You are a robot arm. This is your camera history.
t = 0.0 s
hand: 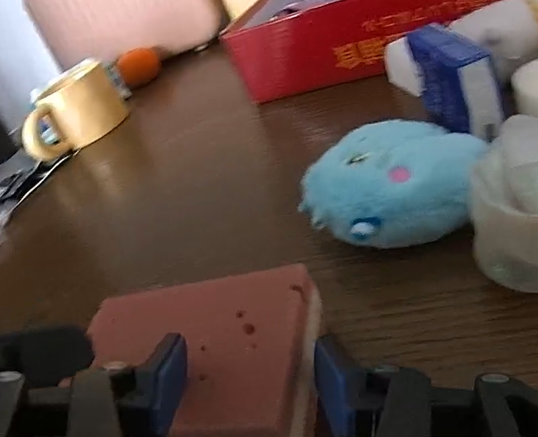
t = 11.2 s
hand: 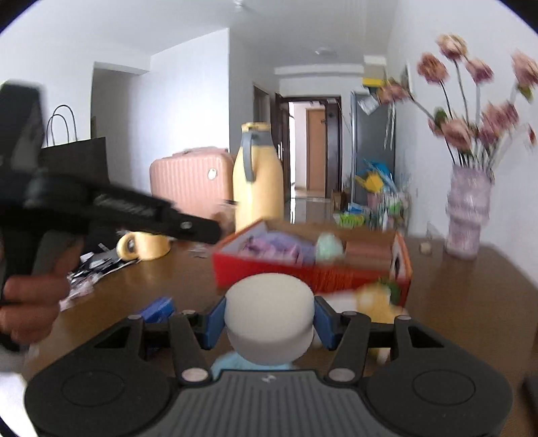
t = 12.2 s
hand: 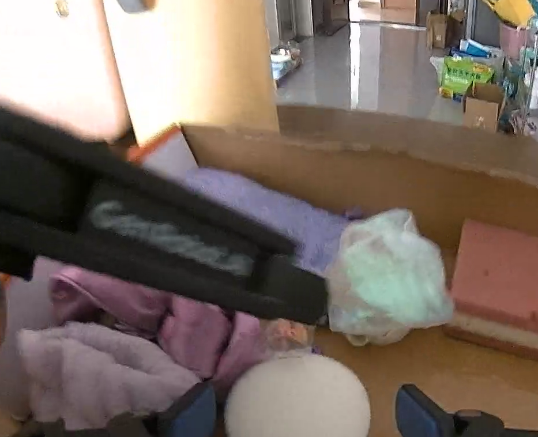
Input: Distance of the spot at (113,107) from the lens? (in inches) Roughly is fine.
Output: The spot at (113,107) sits about 17 inches away.
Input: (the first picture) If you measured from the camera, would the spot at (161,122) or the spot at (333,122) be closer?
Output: The spot at (333,122).
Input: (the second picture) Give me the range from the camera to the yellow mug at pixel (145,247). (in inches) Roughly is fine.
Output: 22 inches or so.
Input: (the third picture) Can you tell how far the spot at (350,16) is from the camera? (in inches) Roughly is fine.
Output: Maybe 165 inches.
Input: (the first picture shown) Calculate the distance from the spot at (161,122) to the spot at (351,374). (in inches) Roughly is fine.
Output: I'd say 18 inches.
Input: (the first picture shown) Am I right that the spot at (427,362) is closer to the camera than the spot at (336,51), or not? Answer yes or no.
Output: yes
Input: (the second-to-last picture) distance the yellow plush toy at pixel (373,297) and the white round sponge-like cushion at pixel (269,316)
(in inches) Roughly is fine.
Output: Somewhere around 9 inches.
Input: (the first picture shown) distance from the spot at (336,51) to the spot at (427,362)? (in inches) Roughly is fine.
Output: Roughly 11 inches.
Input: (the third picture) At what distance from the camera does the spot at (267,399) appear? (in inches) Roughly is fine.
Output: Depth: 6 inches.
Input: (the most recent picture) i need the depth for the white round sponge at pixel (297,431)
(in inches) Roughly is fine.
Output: It's about 6 inches away.
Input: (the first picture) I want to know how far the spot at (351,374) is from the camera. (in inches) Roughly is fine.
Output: Close to 4 inches.
